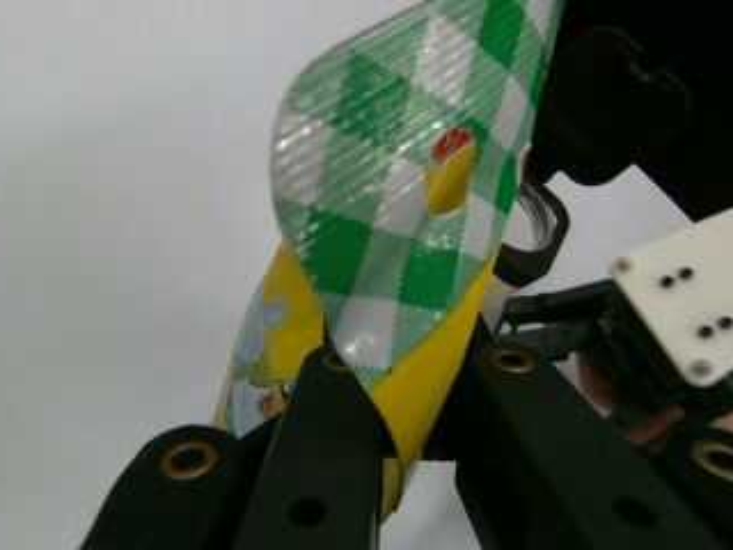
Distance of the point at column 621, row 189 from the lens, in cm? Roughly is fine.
Somewhere near 50 centimetres.
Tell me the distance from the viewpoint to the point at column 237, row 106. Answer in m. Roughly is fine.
I'd say 0.34 metres.
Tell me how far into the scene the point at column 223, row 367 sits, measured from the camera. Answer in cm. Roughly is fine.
Estimated at 26 centimetres.
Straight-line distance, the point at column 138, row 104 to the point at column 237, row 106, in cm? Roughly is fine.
Approximately 6 centimetres.
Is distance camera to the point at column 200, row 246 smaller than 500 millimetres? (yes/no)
Yes
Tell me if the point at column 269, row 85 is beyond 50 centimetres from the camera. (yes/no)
No
